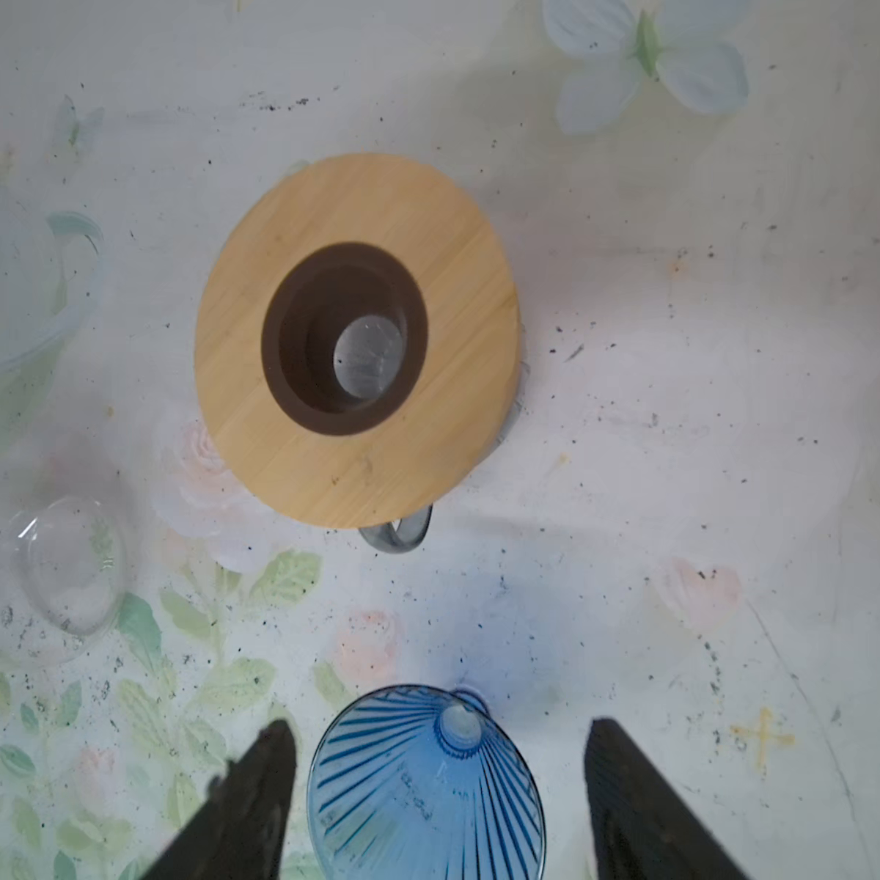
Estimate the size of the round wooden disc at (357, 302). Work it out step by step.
Real size ~ 11.9 cm
Endpoints: (357, 155), (357, 526)
Apparent size = 526 - 155 = 371 px
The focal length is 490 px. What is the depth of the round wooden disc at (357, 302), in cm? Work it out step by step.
Depth = focal length * real size / apparent size = 490 * 11.9 / 371 = 15.7 cm
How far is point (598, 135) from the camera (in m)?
0.25
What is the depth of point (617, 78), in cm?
24.8
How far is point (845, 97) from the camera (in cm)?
22.1
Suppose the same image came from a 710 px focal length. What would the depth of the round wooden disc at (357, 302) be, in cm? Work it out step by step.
Depth = focal length * real size / apparent size = 710 * 11.9 / 371 = 22.8 cm
